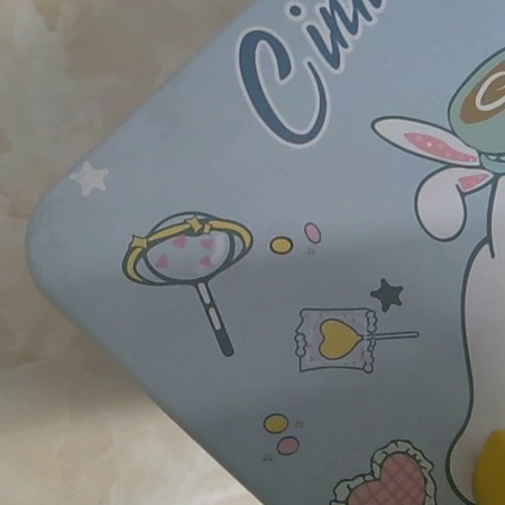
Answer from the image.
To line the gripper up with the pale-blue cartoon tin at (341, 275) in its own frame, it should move 0.019 m right and 0.031 m up.
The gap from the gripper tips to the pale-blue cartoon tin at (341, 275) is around 0.038 m.
